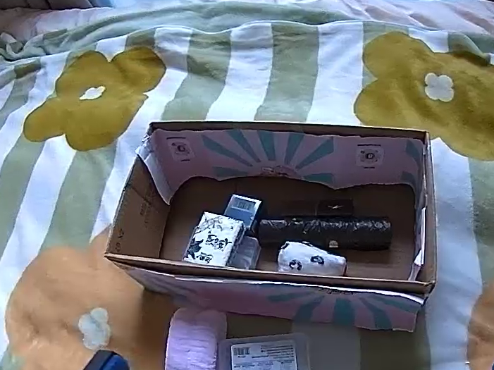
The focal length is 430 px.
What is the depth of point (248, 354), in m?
0.401
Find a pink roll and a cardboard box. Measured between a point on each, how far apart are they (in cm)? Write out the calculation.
Pink roll: at (198, 333), depth ≈ 40.5 cm
Cardboard box: at (186, 170), depth ≈ 53.2 cm
Difference across the image ≈ 18.4 cm
Depth difference = 53.2 - 40.5 = 12.7 cm
Distance = √(difference across the image² + depth difference²) = √(18.4² + 12.7²) = 22.4 cm
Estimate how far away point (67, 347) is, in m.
0.439
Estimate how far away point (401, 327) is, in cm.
42.8
